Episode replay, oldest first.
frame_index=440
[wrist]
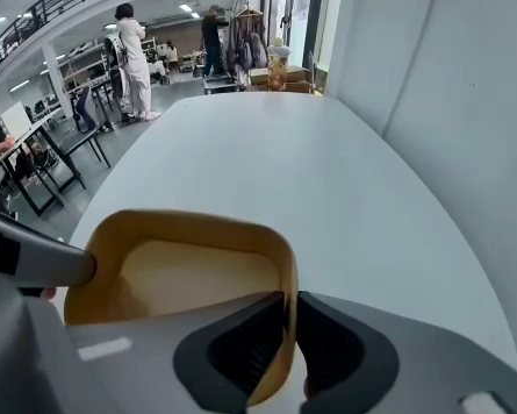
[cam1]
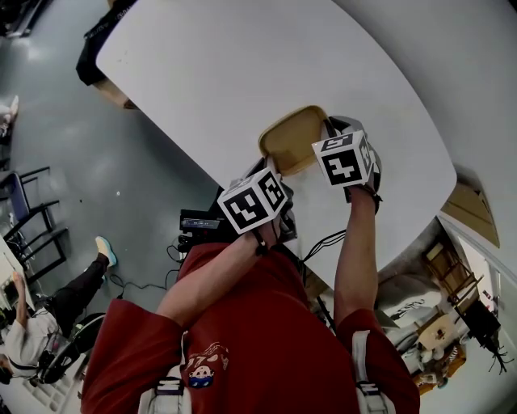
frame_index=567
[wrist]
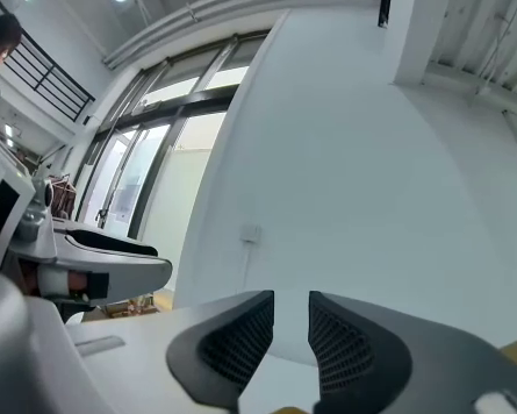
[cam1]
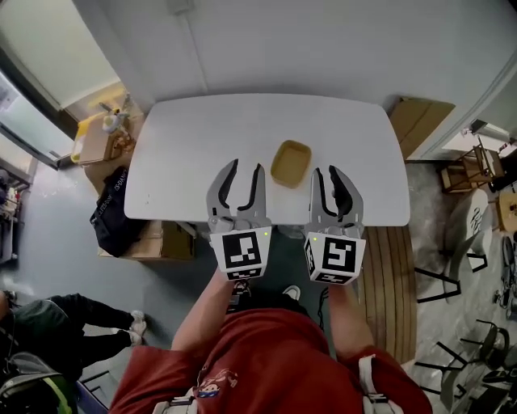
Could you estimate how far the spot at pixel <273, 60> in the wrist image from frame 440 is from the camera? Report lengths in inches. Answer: Estimated at 21.5 inches.
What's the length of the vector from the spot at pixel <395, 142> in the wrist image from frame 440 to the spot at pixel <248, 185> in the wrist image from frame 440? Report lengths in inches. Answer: Roughly 16.9 inches.
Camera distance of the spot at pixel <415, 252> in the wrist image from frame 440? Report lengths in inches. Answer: Its depth is about 6.5 inches.
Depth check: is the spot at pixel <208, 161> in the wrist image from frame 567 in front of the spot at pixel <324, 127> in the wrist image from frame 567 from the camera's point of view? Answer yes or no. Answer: No
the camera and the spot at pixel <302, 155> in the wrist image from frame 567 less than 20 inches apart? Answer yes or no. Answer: No
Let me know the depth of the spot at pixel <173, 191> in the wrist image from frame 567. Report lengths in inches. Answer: Approximately 64.3 inches.
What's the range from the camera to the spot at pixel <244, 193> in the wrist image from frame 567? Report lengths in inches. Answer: 37.6 inches or so.
